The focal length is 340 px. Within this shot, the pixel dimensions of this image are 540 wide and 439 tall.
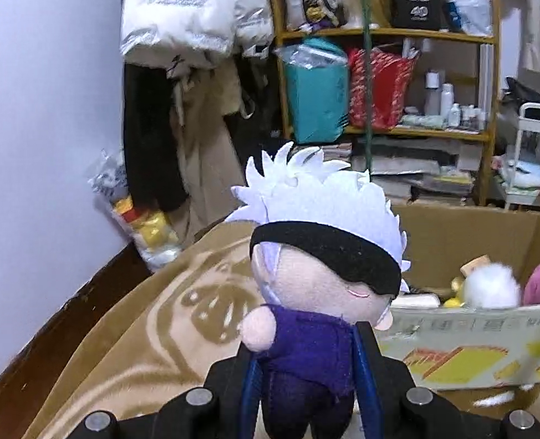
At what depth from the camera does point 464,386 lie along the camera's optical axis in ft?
0.787

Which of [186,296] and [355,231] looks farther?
[186,296]

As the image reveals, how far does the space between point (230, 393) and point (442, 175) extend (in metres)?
1.147

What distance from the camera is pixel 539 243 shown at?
282mm

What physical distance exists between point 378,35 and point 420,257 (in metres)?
0.840

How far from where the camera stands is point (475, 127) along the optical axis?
96.2cm

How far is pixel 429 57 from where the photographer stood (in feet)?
3.572

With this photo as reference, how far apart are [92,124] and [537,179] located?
142.7cm

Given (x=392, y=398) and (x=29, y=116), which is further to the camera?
(x=29, y=116)

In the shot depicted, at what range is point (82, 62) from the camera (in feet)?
3.086

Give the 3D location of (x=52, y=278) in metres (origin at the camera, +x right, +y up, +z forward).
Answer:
(-0.724, -0.177, 0.953)

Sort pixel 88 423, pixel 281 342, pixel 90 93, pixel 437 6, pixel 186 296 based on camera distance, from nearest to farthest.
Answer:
1. pixel 88 423
2. pixel 281 342
3. pixel 186 296
4. pixel 437 6
5. pixel 90 93

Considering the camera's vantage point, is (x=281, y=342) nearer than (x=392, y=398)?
No

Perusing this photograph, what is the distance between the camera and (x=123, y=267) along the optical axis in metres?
1.231

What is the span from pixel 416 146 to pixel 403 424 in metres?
1.139

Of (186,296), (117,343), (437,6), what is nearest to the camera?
(117,343)

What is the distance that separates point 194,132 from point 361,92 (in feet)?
1.735

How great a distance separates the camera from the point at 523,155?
0.891 meters

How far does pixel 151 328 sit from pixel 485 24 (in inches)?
44.68

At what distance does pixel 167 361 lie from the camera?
0.340m

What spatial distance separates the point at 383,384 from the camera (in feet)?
0.265

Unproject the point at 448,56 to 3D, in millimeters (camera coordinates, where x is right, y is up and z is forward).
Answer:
(647, 629, 1054)

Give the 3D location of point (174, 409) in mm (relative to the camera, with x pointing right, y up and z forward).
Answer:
(-24, -44, 71)
